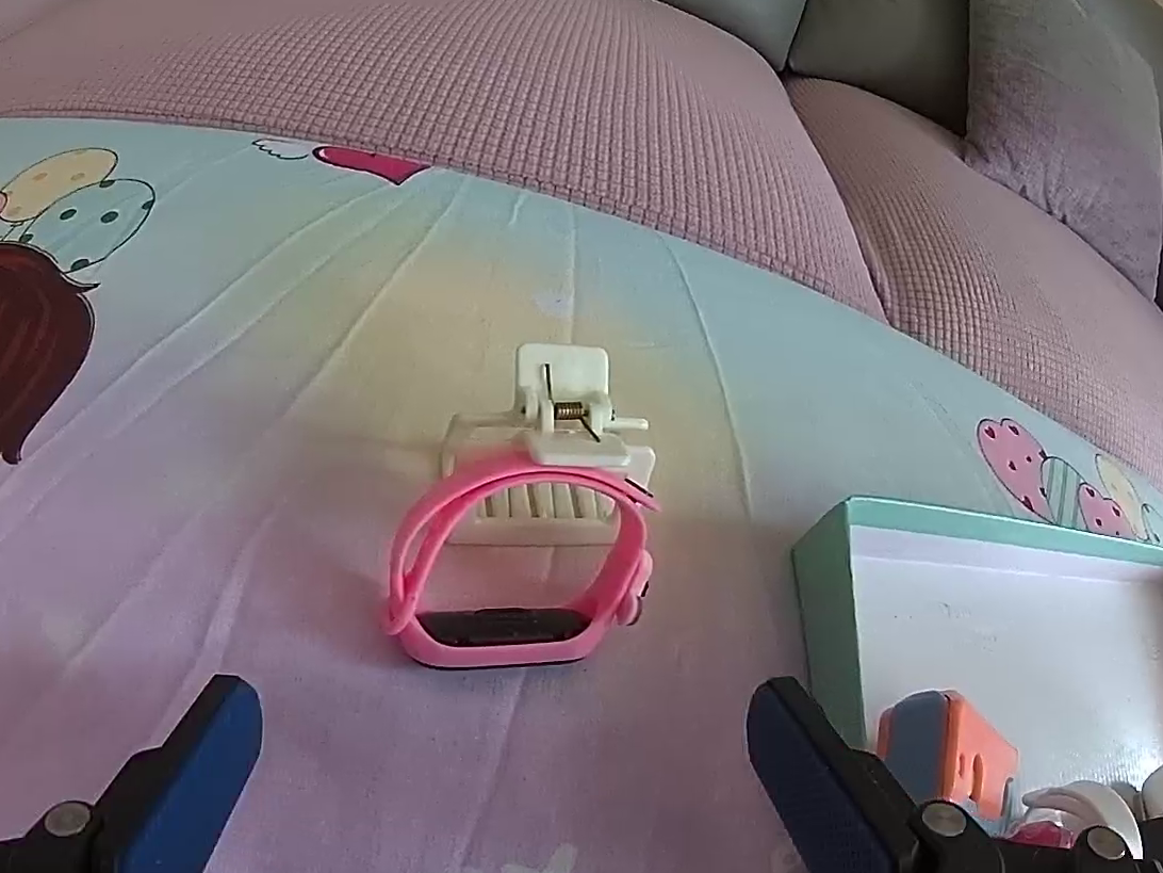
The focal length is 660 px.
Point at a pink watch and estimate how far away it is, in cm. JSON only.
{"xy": [446, 635], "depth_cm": 14.6}
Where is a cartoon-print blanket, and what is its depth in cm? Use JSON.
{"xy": [37, 429], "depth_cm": 16.0}
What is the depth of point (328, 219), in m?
0.227
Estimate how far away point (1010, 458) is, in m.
0.239
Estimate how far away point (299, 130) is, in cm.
27.9
